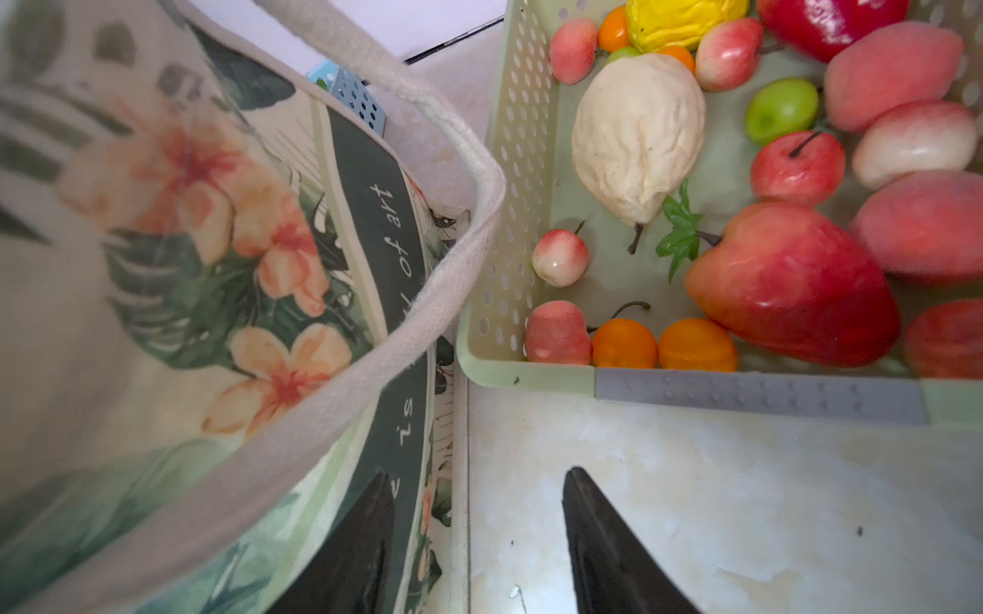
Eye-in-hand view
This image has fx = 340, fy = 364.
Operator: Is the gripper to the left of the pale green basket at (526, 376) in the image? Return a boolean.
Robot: true
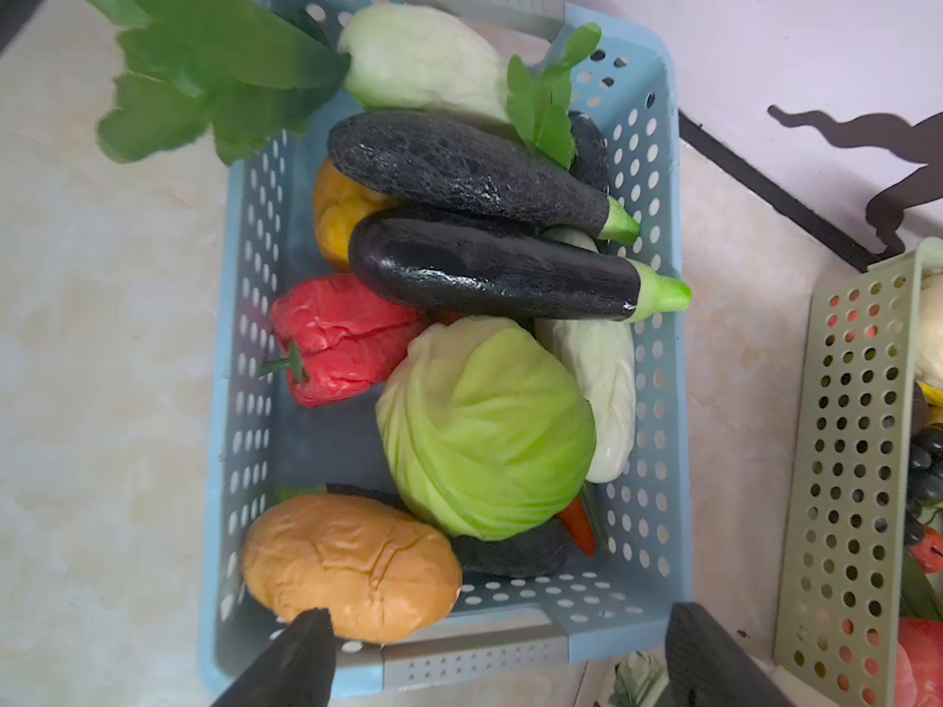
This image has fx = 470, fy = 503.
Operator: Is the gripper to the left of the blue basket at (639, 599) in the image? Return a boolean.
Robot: true
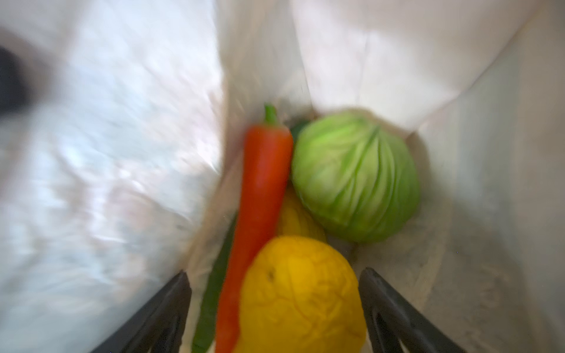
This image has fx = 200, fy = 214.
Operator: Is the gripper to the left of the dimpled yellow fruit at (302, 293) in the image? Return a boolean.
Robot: true
